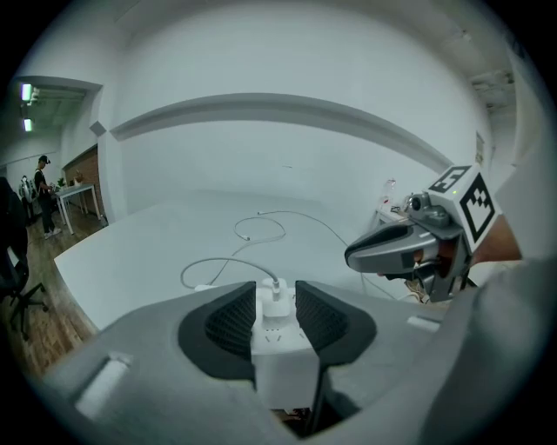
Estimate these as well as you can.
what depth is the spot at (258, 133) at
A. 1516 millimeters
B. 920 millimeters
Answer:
B.
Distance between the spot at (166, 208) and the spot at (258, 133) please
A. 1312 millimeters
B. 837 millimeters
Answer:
B.
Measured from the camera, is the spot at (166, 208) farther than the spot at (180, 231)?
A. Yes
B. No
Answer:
A.
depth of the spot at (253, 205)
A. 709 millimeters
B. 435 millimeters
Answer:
A.
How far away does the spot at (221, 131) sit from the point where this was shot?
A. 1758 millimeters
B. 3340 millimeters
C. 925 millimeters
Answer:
C.
